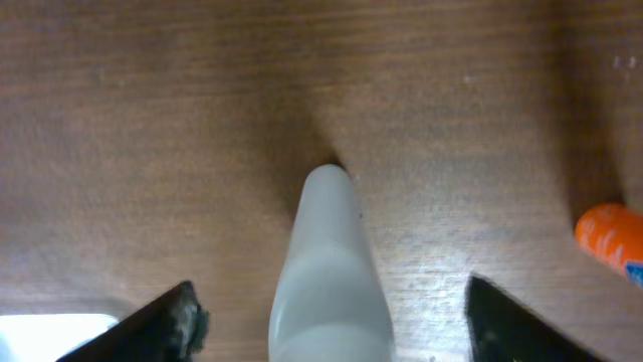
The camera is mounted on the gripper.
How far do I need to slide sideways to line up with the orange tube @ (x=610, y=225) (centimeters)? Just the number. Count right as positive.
13.8
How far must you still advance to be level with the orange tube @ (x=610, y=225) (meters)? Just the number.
0.060
